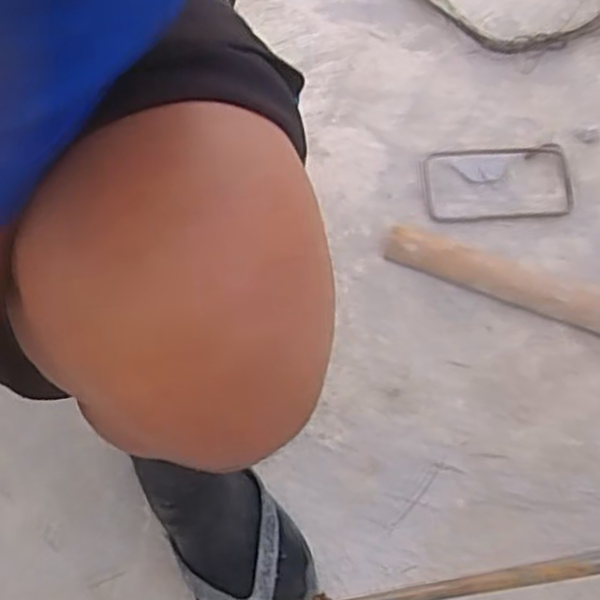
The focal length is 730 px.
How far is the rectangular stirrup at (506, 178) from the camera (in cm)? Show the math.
Endpoints: (423, 192), (571, 181)
True span ≈ 16.8 cm
Span in the image = √((571 − 423)² + (192 − 181)²) = 148 px
Depth = focal length × true span ÷ span in the image = 730 × 16.8 ÷ 148 = 82.9 cm
